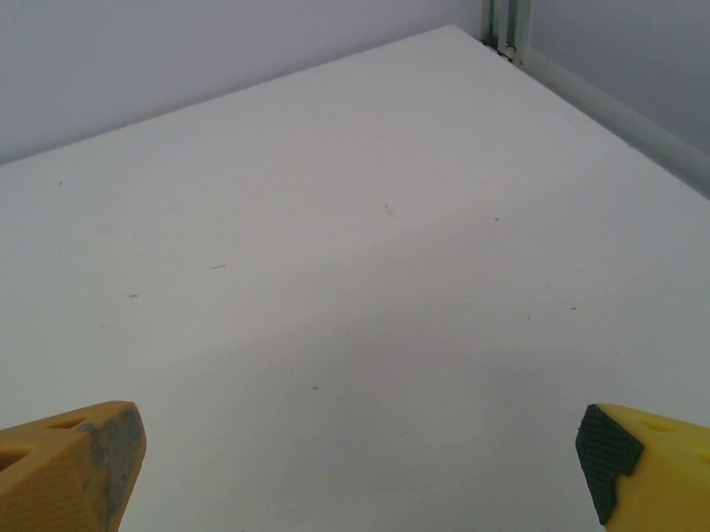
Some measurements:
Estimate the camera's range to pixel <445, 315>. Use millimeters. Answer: 207
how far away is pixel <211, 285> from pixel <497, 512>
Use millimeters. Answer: 180
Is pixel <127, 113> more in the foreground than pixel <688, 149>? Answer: no
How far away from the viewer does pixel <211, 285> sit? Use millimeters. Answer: 247
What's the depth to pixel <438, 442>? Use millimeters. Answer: 168
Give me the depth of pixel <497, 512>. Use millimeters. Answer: 149
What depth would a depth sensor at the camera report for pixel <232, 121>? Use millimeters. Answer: 379
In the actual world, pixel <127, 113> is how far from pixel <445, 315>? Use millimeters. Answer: 385
